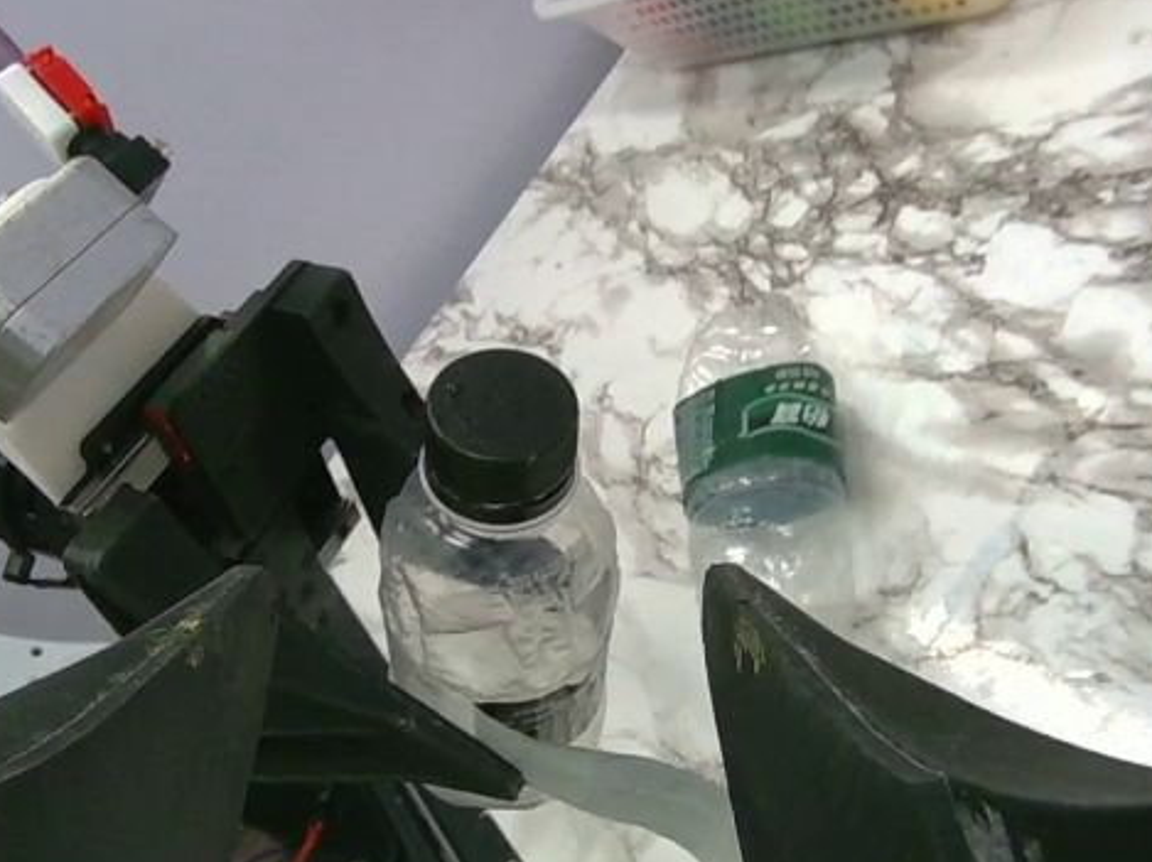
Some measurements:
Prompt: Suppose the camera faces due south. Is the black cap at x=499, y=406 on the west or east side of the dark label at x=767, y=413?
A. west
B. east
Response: B

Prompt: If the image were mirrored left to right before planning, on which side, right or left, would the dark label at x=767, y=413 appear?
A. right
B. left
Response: B

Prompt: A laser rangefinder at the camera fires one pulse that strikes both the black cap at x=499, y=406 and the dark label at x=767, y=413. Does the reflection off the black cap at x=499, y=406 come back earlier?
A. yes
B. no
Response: A

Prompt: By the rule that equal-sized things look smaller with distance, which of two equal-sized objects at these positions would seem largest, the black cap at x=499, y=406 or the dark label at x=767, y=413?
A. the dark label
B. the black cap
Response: B

